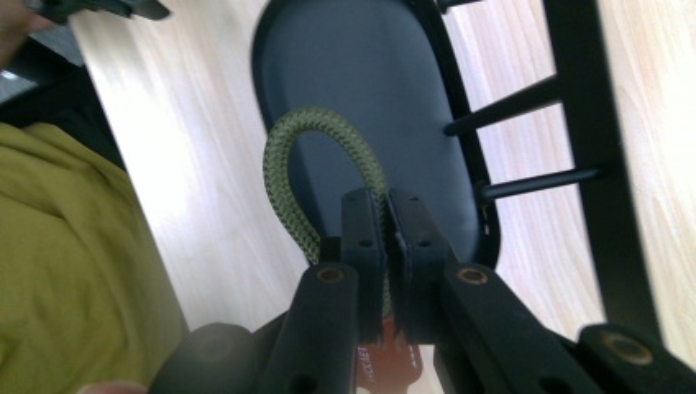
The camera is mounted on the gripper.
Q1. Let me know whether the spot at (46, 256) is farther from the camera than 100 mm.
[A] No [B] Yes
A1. B

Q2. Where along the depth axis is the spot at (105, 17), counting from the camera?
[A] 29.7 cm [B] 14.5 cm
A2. A

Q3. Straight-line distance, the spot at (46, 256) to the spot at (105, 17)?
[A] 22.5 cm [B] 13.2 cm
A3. A

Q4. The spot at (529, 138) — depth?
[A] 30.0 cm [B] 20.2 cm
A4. A

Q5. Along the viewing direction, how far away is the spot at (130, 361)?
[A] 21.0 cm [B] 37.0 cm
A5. B

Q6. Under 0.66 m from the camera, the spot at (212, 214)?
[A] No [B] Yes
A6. B

